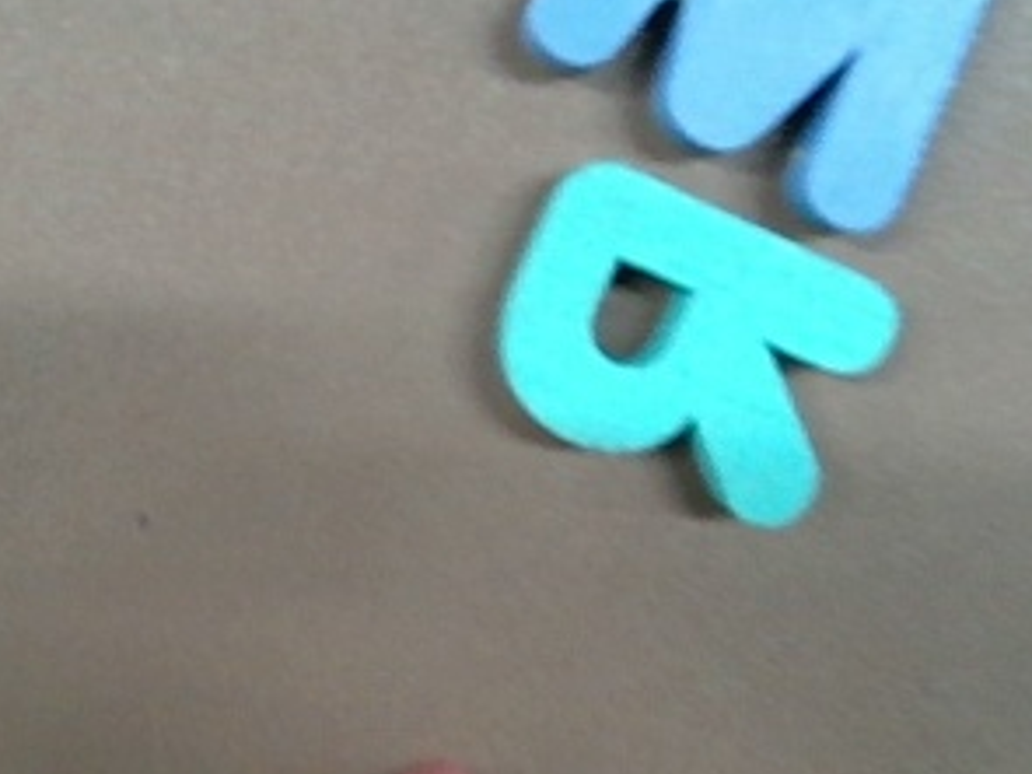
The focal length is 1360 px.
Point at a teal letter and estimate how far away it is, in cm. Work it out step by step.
Pixel: (680, 341)
Edge pixels: (514, 264), (793, 396)
Size in pixels = √((793 − 514)² + (396 − 264)²) = 309 px
Actual size ≈ 2.9 cm
Depth = focal length × actual size ÷ size in pixels = 1360 × 2.9 ÷ 309 = 12.8 cm
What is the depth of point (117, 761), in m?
0.14
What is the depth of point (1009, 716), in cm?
14.0
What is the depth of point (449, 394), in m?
0.13
